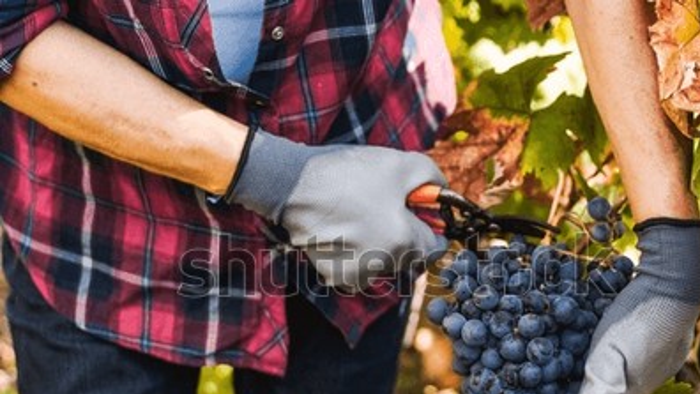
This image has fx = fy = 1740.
Input: Let's figure out how wide the brown dried leaf at (x=479, y=154) is.
Output: ~0.08 meters
Input: What's nearer the camera in this picture, the bunch of dark grapes or the brown dried leaf at (x=479, y=154)?
Output: the bunch of dark grapes
Input: Where along the depth axis is the gray work glove at (x=644, y=327), counting from the camera?
Output: ~1.27 meters
